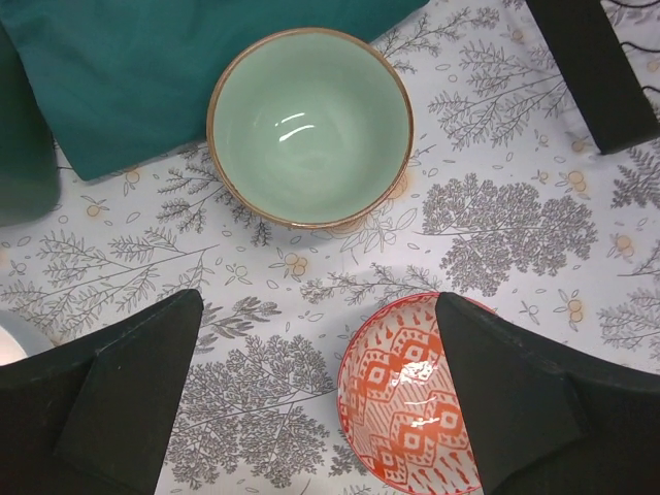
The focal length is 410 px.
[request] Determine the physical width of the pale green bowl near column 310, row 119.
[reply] Roughly 11.9 cm
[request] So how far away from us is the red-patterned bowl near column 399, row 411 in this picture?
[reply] Roughly 27.4 cm
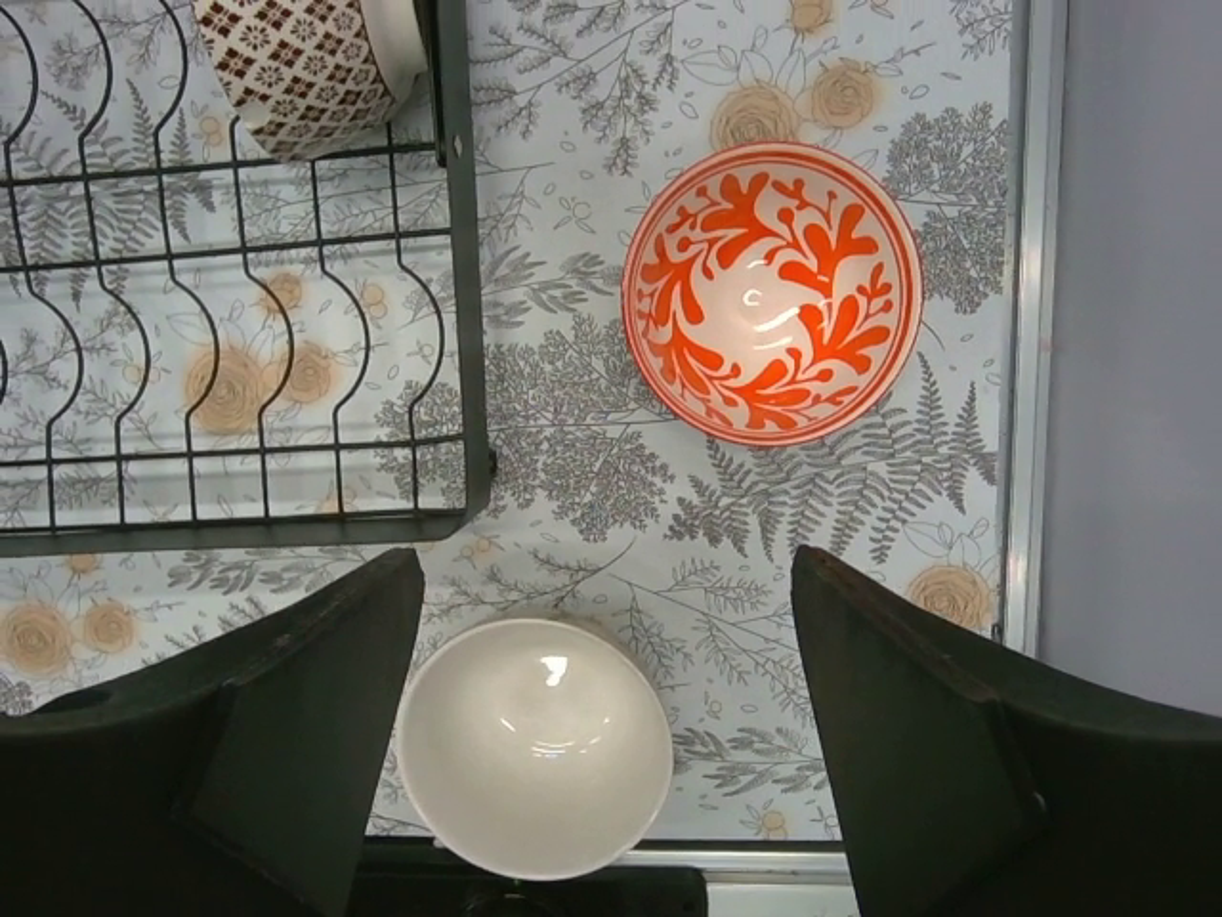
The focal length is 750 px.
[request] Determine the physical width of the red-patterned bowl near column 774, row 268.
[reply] Roughly 11.3 cm
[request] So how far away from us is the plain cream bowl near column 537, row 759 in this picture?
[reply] Roughly 36.6 cm
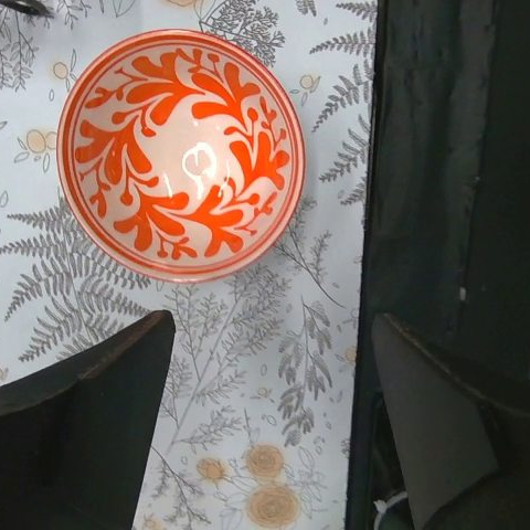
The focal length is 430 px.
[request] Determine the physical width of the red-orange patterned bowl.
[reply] Roughly 11.3 cm
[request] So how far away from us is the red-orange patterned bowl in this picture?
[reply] Roughly 24.1 cm
